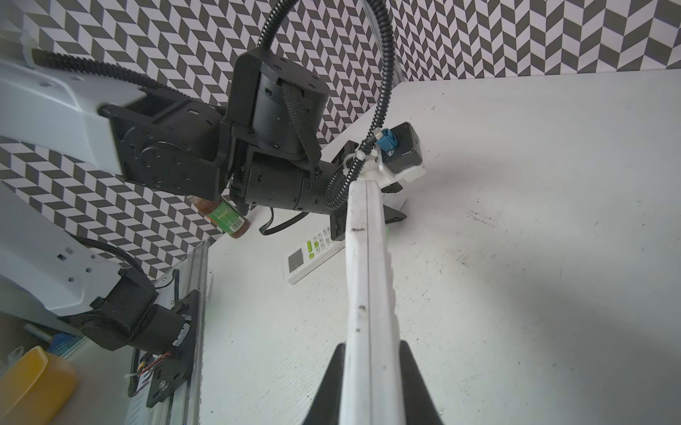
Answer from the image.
Between the spot at pixel 551,380 and the spot at pixel 157,332, the object deeper in the scene is the spot at pixel 157,332.
The spot at pixel 502,140 has a depth from the camera of 356 mm.
In the real scene, the spot at pixel 257,29 and the spot at pixel 157,332 are separated by 631 mm, point to point.
The z-distance from the camera to the spot at pixel 476,232 is 275 mm.
As the crow flies, the spot at pixel 502,140 to the spot at pixel 476,232 is 168 mm.
Measured from the camera, the spot at pixel 257,29 is 564 mm away.
Along the camera's viewing axis, the spot at pixel 530,107 is 374 mm out.
The depth of the spot at pixel 624,62 is 323 mm.
